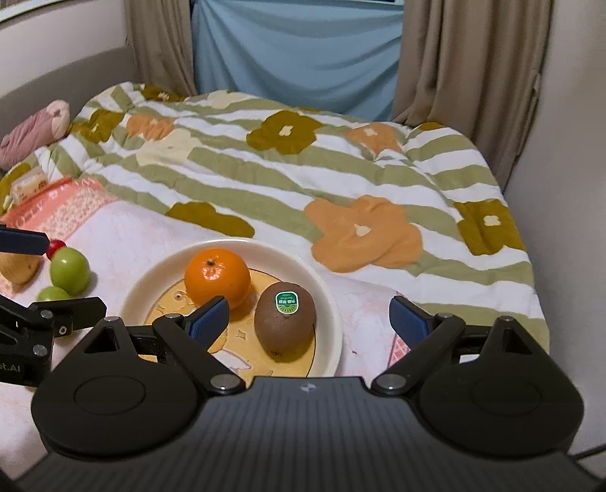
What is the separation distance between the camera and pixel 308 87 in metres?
1.328

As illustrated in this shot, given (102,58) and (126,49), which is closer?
(102,58)

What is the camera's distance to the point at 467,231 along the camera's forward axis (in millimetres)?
639

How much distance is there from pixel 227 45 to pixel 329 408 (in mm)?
1695

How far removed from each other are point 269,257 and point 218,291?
7.2 cm

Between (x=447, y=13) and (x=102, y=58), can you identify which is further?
(x=102, y=58)

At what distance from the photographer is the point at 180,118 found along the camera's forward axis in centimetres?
103.4

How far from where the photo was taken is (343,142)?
0.809 meters

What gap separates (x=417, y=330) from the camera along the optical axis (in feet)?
0.342

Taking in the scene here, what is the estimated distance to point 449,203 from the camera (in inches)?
27.76

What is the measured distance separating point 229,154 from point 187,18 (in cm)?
104.8

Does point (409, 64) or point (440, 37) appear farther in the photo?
point (409, 64)

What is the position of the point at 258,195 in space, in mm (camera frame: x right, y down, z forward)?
(-119, -93, 691)

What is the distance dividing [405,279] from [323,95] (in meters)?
1.135

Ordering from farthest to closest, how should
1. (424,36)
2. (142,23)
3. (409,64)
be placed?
(142,23), (409,64), (424,36)

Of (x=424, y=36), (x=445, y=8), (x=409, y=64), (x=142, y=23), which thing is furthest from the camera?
(x=142, y=23)

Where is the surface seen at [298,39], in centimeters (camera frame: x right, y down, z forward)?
(-3.9, -97.1, 118.0)

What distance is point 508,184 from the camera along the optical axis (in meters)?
1.074

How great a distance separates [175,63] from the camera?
1236mm

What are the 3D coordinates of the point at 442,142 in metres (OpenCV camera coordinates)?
(0.479, -0.320, 0.879)

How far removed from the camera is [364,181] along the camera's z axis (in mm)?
729

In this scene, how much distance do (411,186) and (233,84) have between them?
1241mm

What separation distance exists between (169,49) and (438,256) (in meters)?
1.600
